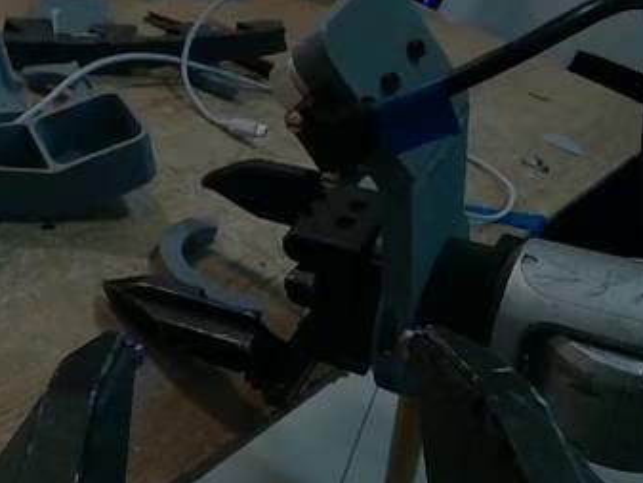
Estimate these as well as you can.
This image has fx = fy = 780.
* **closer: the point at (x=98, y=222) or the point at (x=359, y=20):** the point at (x=359, y=20)
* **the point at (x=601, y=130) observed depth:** 30.1 in
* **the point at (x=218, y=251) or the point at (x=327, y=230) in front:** the point at (x=327, y=230)
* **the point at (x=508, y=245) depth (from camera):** 10.5 in
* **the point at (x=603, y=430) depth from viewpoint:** 9.8 in
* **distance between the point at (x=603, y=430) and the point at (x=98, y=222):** 8.6 in
